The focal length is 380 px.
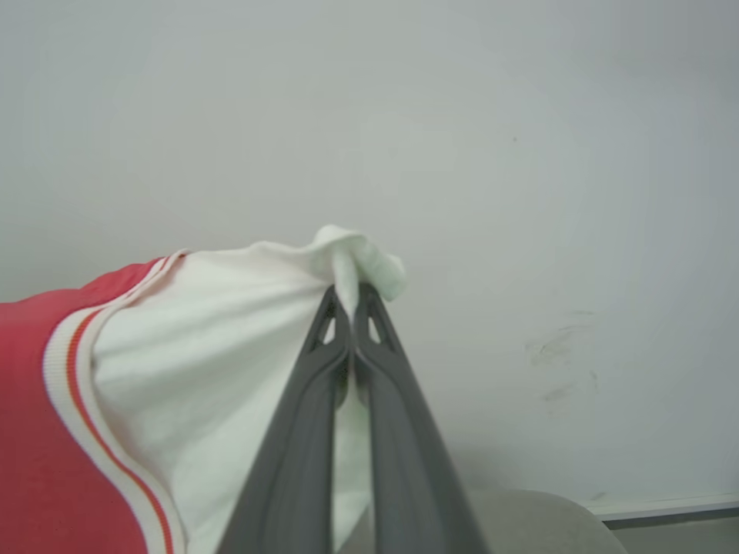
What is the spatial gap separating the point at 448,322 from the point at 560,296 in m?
0.147

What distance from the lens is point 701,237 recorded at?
0.473m

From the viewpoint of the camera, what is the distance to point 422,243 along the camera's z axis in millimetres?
451

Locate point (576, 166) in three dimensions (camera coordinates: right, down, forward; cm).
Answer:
(23.0, -12.3, 42.4)

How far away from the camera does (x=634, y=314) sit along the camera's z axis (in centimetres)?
51.7

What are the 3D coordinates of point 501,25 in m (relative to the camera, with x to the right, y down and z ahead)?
(0.127, -0.243, 0.359)

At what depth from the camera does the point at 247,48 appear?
13.74 inches

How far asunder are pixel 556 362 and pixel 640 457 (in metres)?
0.288

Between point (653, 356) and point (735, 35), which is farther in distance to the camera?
point (653, 356)

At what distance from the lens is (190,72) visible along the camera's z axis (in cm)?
35.3

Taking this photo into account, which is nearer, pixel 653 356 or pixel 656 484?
pixel 653 356

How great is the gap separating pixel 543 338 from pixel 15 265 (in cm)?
68.9

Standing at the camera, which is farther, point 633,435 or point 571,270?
point 633,435

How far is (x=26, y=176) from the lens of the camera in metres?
0.384

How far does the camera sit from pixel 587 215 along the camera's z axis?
451 millimetres

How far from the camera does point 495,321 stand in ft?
1.659

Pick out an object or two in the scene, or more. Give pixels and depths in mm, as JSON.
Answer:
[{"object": "white skirting strip", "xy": [680, 505], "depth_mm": 710}]

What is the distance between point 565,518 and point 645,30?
531 mm
